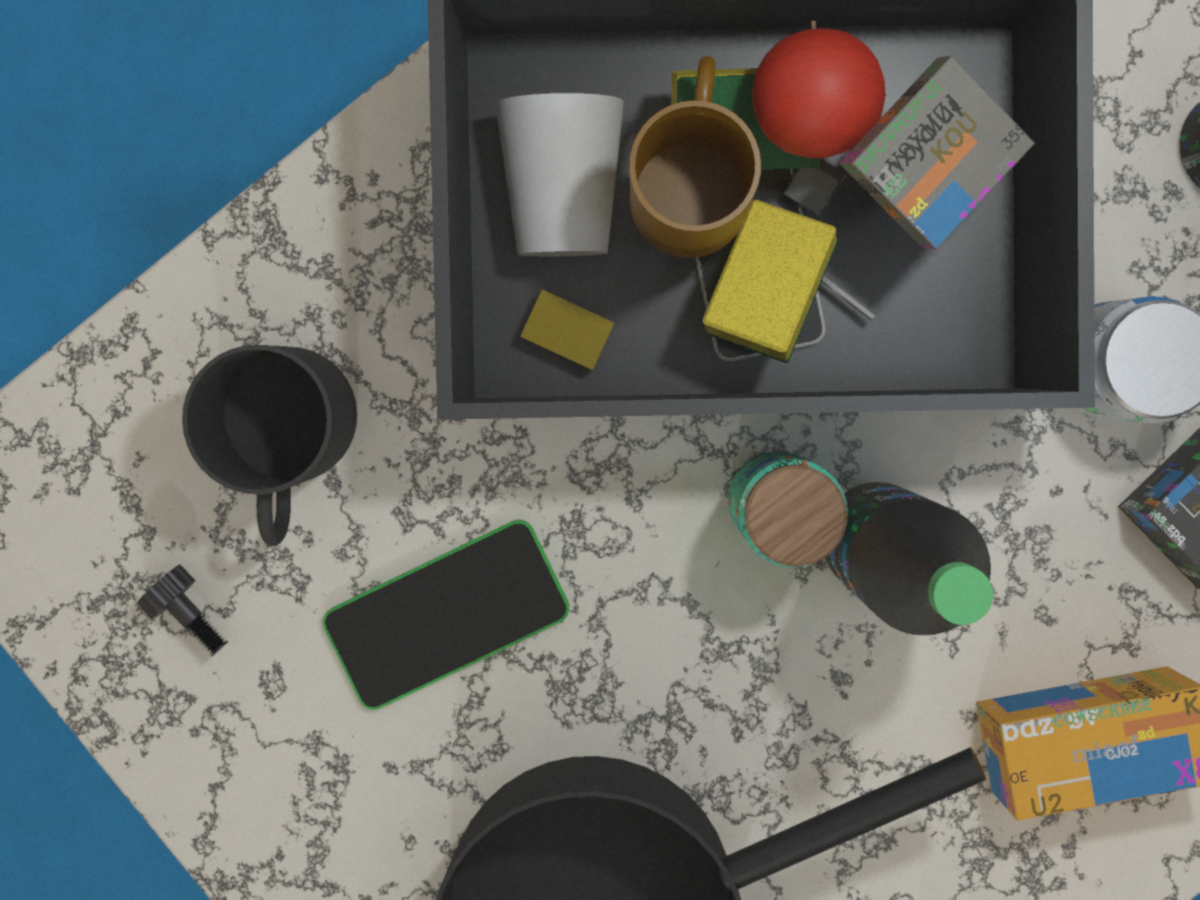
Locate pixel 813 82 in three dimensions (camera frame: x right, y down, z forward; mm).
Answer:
(123, -212, 1038)

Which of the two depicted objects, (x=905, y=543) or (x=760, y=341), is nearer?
(x=905, y=543)

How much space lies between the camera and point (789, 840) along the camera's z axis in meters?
1.102

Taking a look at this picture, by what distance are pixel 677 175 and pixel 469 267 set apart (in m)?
0.159

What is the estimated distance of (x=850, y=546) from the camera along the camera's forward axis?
107.0cm

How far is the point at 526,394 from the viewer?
3.965 feet

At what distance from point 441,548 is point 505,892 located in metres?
0.238

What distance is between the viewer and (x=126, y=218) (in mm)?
1896

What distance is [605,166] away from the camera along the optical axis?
3.737 ft

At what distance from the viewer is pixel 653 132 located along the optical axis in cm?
103.7

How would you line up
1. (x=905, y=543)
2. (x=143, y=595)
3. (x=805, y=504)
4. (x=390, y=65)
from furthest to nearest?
(x=390, y=65), (x=143, y=595), (x=805, y=504), (x=905, y=543)

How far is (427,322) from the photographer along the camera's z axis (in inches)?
47.63

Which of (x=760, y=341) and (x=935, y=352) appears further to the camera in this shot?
(x=935, y=352)

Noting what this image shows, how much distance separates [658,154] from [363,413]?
27.0 cm

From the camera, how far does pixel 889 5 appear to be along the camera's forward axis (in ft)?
3.694

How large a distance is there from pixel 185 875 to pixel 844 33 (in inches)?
49.68

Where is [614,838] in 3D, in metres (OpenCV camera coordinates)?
(0.010, 0.263, 1.221)
